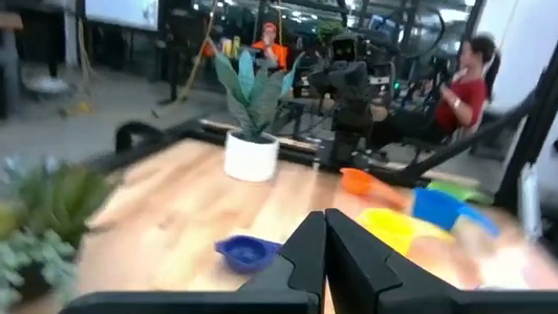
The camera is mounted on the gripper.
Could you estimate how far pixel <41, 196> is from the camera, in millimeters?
282
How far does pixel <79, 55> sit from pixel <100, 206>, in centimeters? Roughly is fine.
513
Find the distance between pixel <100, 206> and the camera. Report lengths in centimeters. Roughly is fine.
31
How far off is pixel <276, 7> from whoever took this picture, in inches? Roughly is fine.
158
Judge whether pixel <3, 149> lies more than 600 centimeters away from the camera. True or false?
False.
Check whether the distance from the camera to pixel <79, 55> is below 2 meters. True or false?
False.
